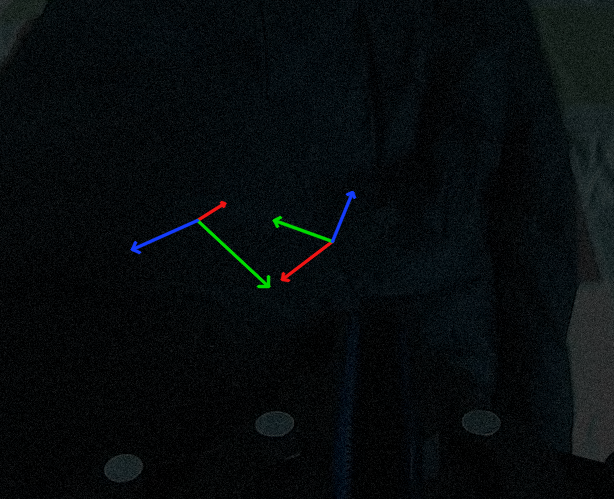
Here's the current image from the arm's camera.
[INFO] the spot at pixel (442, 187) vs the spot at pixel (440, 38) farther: the spot at pixel (440, 38)
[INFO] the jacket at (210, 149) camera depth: 14.6 cm
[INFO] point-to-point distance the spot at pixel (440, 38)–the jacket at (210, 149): 9.8 cm
